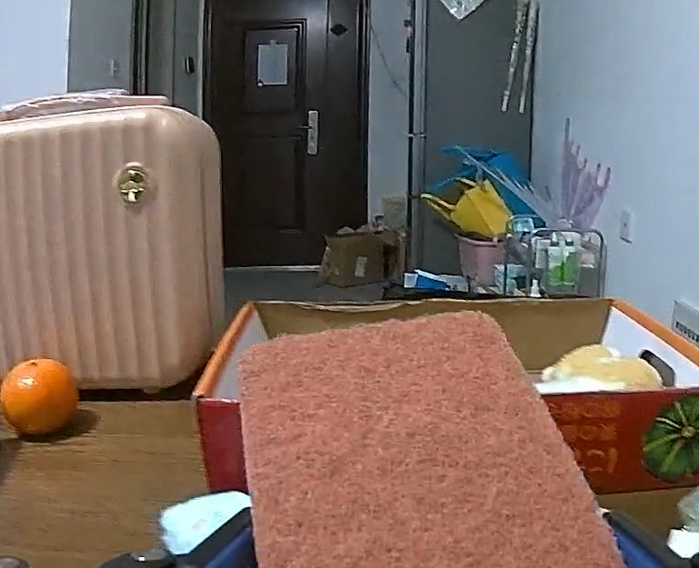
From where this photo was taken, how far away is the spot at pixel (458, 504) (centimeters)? 12
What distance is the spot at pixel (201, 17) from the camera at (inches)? 177
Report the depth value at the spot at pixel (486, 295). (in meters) 2.62
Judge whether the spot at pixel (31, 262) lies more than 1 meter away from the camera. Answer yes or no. no
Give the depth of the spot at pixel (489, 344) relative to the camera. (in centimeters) 16
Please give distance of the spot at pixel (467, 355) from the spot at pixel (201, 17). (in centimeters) 488
